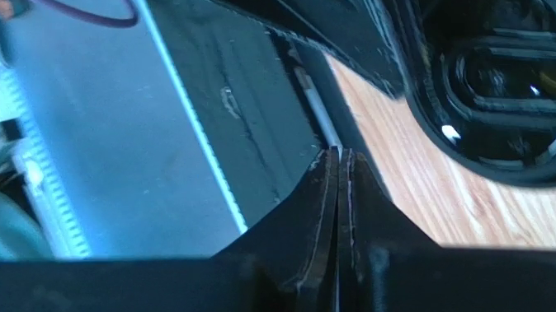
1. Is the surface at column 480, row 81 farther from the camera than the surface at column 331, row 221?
Yes
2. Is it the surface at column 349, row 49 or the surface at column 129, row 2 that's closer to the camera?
surface at column 349, row 49
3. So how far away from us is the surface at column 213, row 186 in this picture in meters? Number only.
0.485
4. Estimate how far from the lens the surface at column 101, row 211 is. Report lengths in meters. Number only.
0.670
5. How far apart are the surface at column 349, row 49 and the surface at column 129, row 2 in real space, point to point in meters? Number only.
0.382
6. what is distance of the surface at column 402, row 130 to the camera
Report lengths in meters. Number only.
0.327
